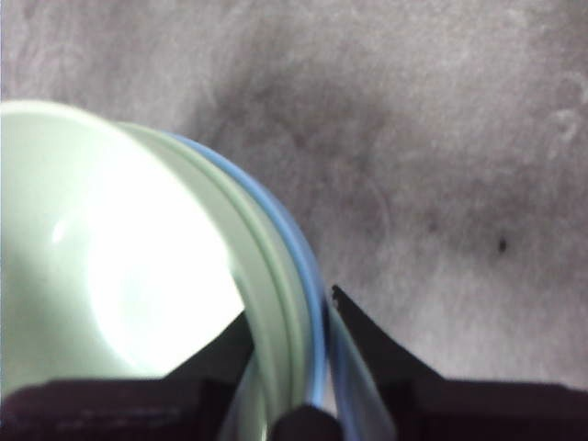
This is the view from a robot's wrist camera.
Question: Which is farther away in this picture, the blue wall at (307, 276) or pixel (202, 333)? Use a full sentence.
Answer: Of the pair the blue wall at (307, 276) and pixel (202, 333), the one farther out is pixel (202, 333).

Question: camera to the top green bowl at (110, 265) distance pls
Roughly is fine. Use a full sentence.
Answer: The photo places the top green bowl at (110, 265) at a depth of 6 inches.

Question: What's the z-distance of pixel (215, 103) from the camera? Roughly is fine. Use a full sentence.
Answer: In camera coordinates, pixel (215, 103) has a depth of 8 inches.

